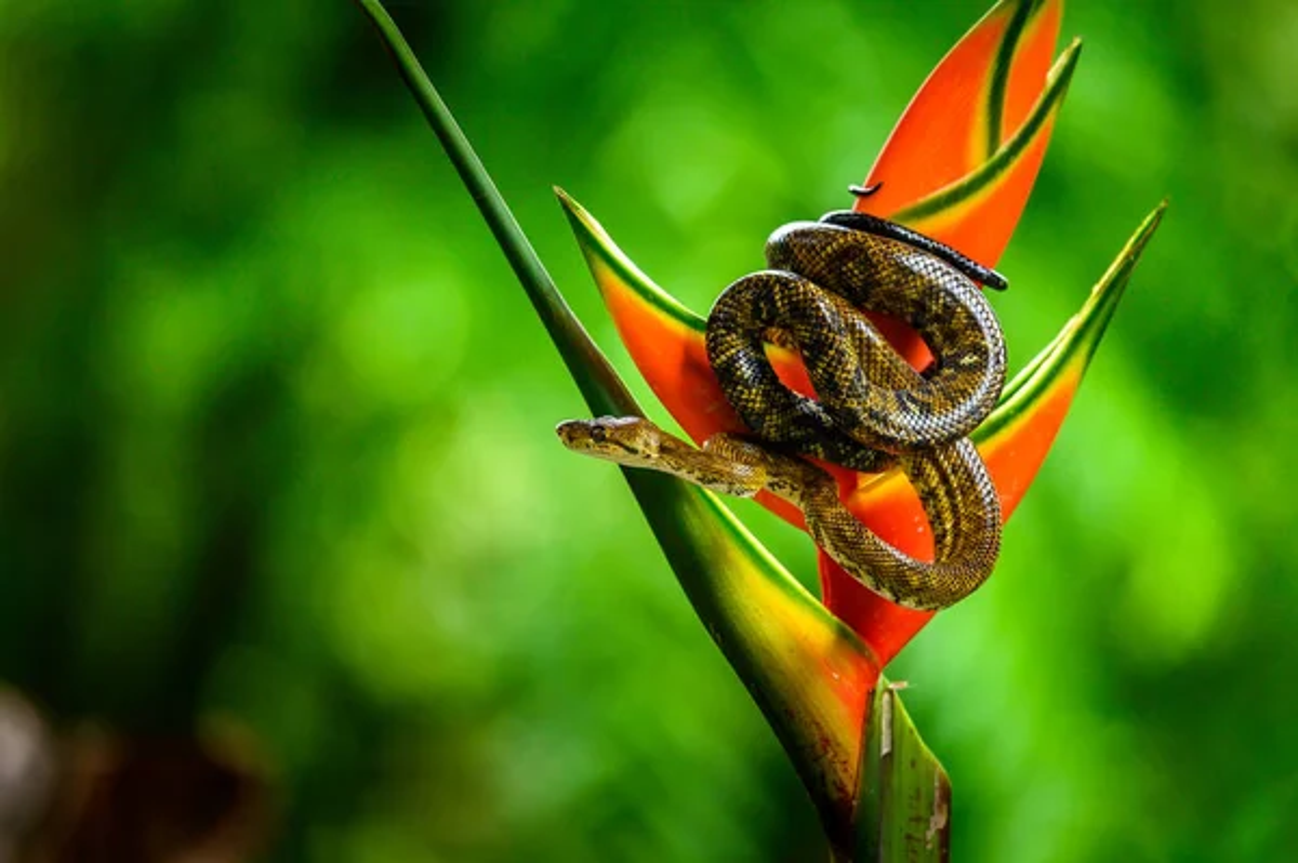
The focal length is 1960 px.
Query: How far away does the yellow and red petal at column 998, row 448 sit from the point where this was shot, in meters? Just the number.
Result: 0.435
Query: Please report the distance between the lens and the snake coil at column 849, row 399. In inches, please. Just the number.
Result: 16.4
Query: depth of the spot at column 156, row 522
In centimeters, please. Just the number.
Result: 53.3
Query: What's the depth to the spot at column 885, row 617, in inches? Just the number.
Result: 17.1
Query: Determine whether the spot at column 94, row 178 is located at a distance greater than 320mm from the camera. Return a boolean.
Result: True
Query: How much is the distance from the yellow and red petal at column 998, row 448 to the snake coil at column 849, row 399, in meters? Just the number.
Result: 0.041
